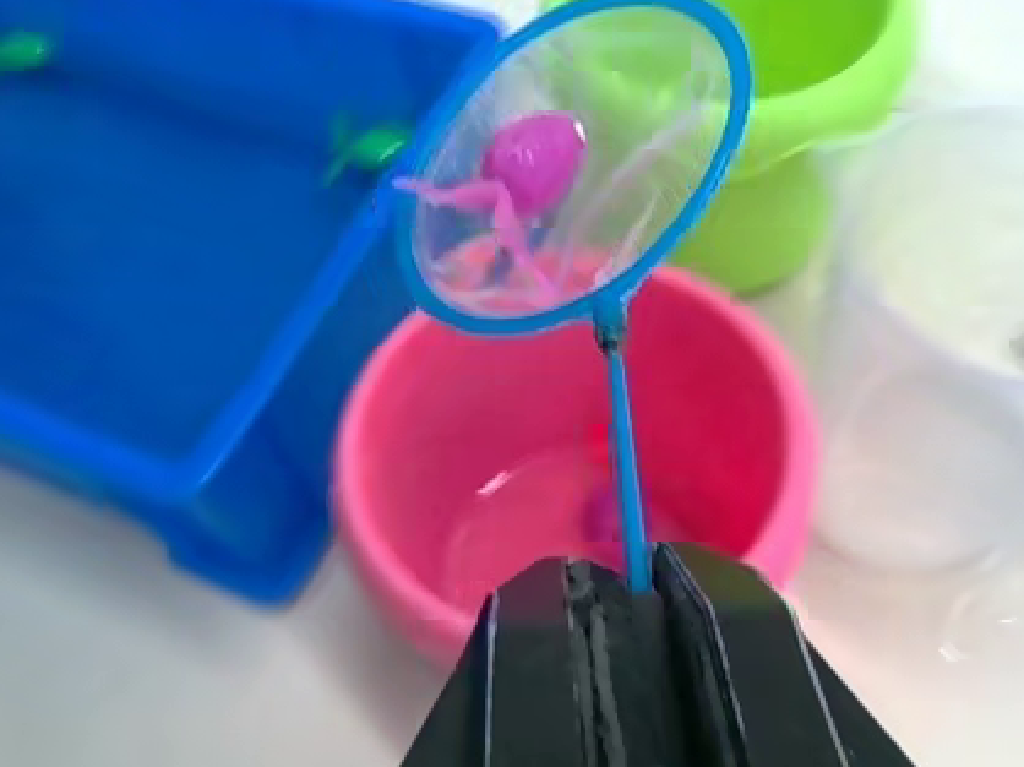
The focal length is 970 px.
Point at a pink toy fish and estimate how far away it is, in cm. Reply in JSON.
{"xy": [532, 158], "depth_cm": 18.4}
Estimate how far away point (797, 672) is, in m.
0.068
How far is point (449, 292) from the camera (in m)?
0.180
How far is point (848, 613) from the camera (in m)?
0.282
